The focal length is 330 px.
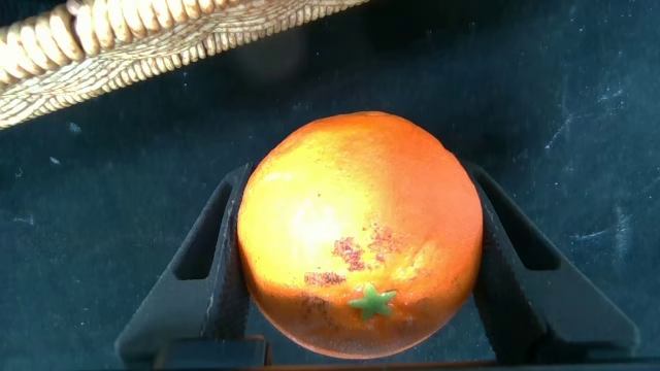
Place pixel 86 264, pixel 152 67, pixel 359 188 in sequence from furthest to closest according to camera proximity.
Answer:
1. pixel 86 264
2. pixel 152 67
3. pixel 359 188

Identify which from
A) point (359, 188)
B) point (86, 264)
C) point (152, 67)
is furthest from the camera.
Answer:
point (86, 264)

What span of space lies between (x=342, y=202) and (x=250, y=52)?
3.00 inches

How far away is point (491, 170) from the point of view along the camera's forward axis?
13.6 cm

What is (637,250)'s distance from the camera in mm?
150

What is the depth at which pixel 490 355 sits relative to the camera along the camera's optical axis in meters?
0.164

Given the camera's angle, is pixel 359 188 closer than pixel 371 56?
Yes

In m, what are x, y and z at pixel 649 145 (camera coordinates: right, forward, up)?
(0.133, 0.135, 0.016)

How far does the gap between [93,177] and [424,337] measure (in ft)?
0.442

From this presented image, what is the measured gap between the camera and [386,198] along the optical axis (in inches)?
3.01

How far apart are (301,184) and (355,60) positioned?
0.213ft

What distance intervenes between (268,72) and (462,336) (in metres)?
0.149

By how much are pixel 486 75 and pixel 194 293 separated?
12.1 centimetres

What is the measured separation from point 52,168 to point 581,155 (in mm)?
213

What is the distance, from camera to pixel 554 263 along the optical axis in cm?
7.7

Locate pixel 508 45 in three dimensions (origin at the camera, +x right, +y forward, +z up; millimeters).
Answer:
(68, 121, 51)

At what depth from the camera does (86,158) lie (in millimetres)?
131

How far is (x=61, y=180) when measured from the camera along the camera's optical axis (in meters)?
0.133

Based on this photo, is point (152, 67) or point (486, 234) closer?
point (486, 234)

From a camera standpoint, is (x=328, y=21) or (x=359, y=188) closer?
(x=359, y=188)

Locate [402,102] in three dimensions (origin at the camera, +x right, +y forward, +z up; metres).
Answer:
(0.030, 0.126, 0.031)

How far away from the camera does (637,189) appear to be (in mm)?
140

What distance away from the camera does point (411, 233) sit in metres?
0.076
